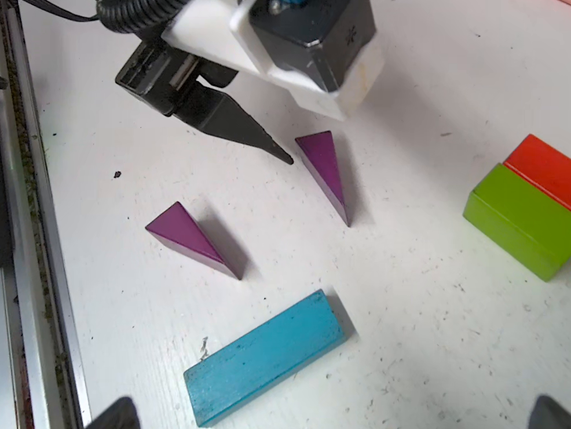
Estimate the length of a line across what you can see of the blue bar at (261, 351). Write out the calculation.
Actual size ≈ 3.1 cm
Endpoints: (249, 332), (280, 381)
Size in the image = √((280 − 249)² + (381 − 332)²) = 58 px
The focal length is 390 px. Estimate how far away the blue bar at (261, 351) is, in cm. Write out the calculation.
Depth = focal length × actual size / size in the image = 390 × 3.1 / 58 = 20.8 cm
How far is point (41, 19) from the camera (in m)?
0.433
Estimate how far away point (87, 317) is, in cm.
26.0
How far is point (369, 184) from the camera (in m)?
0.281
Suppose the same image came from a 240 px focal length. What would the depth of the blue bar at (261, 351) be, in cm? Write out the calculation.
Depth = focal length × actual size / size in the image = 240 × 3.1 / 58 = 12.8 cm
